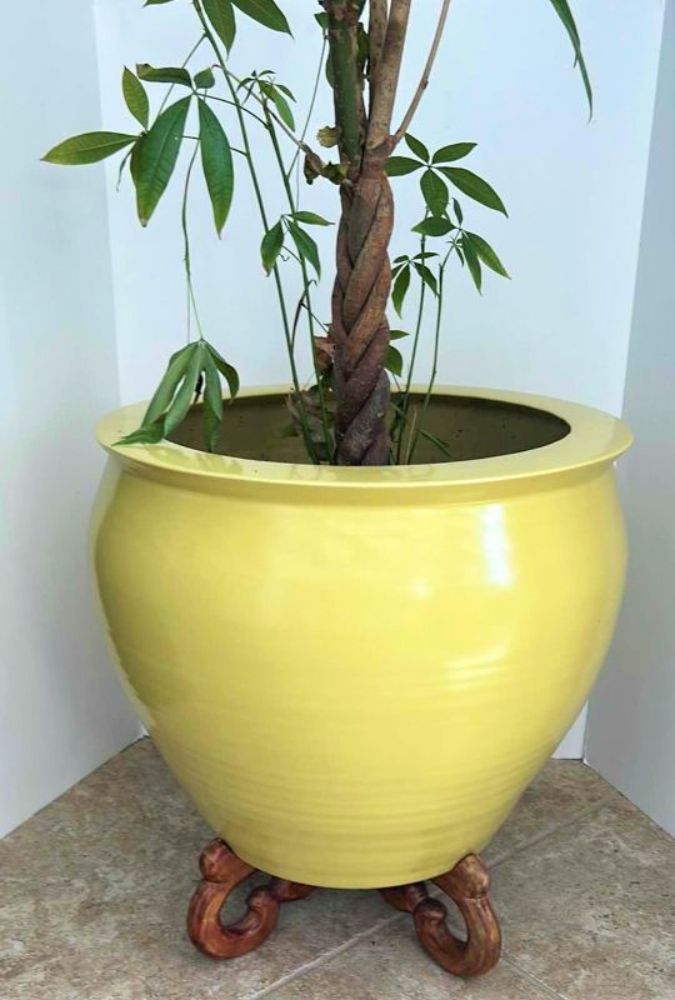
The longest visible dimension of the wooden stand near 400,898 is 28.1 cm.
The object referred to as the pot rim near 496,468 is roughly 41.7 cm long.
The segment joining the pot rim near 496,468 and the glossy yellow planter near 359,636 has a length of 17.0 cm.
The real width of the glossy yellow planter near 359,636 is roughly 40.7 cm.
